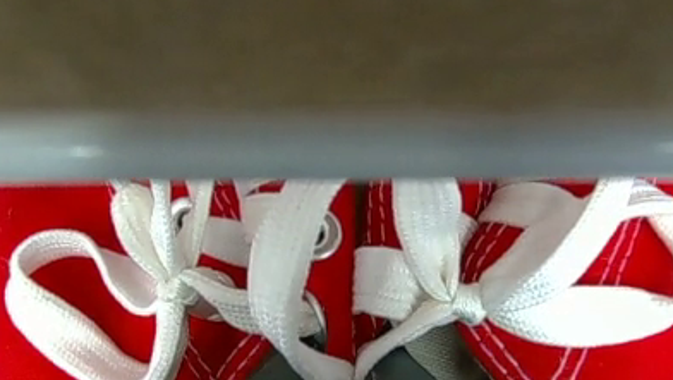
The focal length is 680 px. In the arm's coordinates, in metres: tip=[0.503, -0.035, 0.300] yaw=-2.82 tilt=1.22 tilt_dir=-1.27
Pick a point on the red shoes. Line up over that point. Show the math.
Red shoes: at (613, 370)
Spot straight below the gripper: (341, 318)
Error right in the image ≈ 0.046 m
Error up in the image ≈ -0.015 m
Image right, in the arm's axes = (cos(yaw), sin(yaw)) = (cos(-2.82), sin(-2.82)) = (-0.949, -0.316)
Image up, in the arm's axes = (-sin(yaw), cos(yaw)) = (0.316, -0.949)
Move = error right × image right + error up × image up = 0.046 × (-0.949, -0.316) + (-0.015) × (0.316, -0.949) = (-0.048, 0.000) m
New position = tip + move = (0.503, -0.035) + (-0.048, 0.000) = (0.455, -0.035) m
Distance to move = √((-0.048)² + 0.000²) = 0.048 m
Lined up before the move (within 0.02 m)? 0.048 ≥ 0.02, so no
